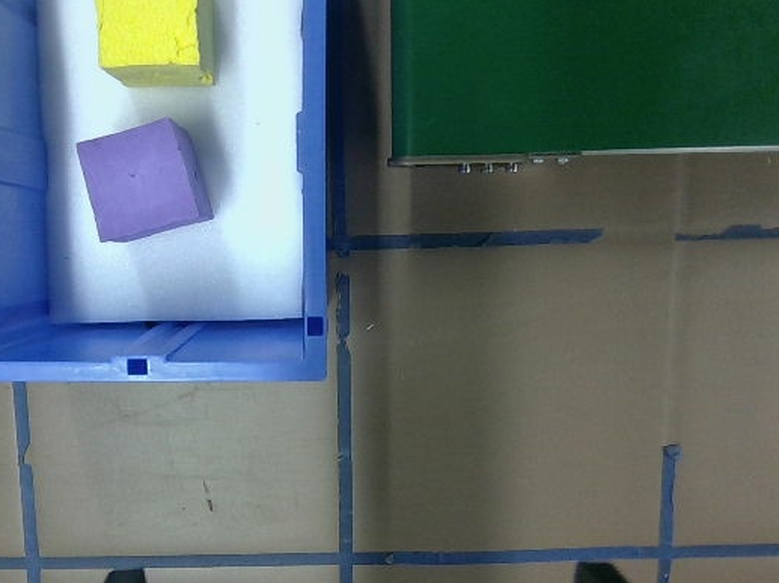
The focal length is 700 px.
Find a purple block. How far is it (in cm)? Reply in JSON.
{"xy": [140, 172], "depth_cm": 40.3}
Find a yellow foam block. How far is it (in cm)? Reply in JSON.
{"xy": [154, 14], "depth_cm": 38.8}
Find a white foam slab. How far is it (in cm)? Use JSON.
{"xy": [228, 267], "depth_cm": 46.5}
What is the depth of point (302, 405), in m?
0.514
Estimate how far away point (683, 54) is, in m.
0.403
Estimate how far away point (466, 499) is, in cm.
52.0
